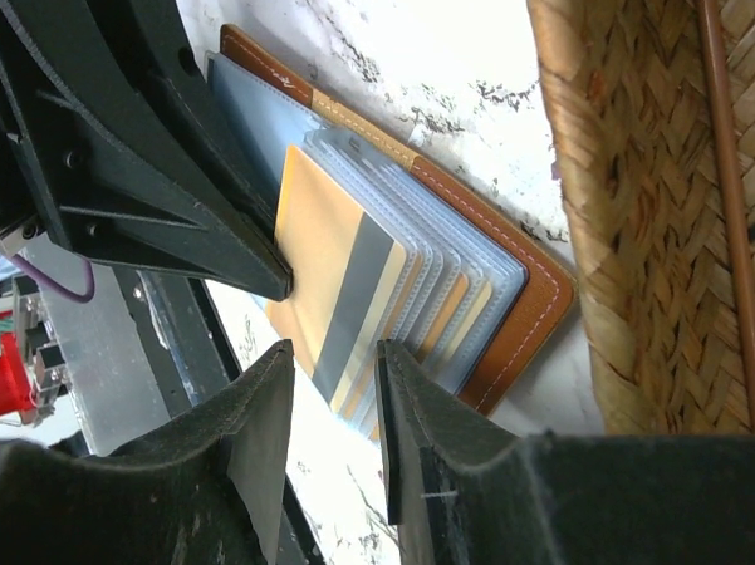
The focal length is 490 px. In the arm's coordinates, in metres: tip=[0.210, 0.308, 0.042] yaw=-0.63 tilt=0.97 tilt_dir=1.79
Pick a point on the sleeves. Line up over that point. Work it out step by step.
Sleeves: pixel (328, 271)
Where the gripper would land: (360, 343)
Offset right in the image ≈ -0.013 m
Offset up in the image ≈ 0.020 m
Image right, in the arm's axes = (cos(yaw), sin(yaw)) = (cos(-0.63), sin(-0.63)) = (0.808, -0.589)
Image up, in the arm's axes = (-sin(yaw), cos(yaw)) = (0.589, 0.808)
Move = offset right * image right + offset up * image up = -0.013 * (0.808, -0.589) + 0.020 * (0.589, 0.808) = (0.001, 0.024) m
New position = tip + move = (0.210, 0.308) + (0.001, 0.024) = (0.211, 0.332) m
Length of the move = sqrt(0.001^2 + 0.024^2) = 0.024 m
Lined up already (within 0.02 m)? 0.024 >= 0.02, so no
